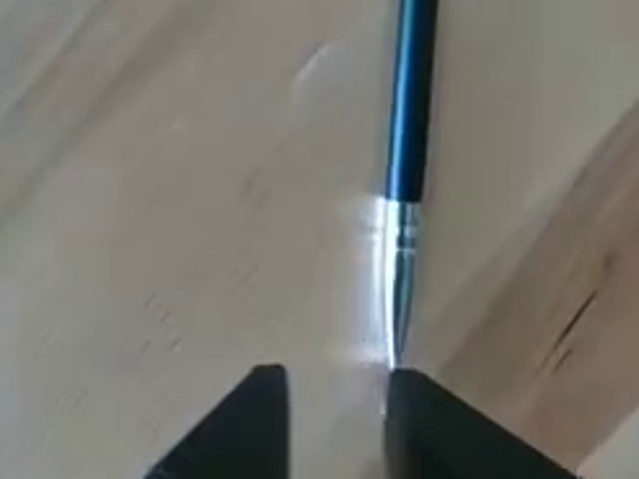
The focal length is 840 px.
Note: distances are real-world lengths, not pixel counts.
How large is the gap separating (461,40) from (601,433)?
7.8 centimetres

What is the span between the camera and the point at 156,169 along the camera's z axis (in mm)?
132

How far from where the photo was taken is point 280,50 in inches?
5.22

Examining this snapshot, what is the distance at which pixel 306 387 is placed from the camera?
144 mm

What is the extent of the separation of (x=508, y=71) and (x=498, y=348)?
0.158 ft

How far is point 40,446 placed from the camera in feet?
0.45

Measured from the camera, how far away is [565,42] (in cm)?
14.3

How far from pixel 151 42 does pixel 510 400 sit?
0.290 feet

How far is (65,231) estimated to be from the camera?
0.427 feet

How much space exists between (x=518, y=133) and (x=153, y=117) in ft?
0.20

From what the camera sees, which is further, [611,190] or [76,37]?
[611,190]

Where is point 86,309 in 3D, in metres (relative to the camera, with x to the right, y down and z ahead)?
(-0.038, 0.011, 0.133)

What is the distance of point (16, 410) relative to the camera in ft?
0.44

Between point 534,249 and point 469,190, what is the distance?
0.054 feet

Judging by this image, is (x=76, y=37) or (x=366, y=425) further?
(x=366, y=425)

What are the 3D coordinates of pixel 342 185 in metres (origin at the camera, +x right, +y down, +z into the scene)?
(0.004, -0.009, 0.139)

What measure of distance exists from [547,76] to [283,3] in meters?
0.05

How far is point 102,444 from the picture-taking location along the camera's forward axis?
0.14 meters

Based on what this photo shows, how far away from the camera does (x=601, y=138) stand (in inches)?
5.82

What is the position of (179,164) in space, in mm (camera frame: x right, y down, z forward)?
(-22, -12, 132)
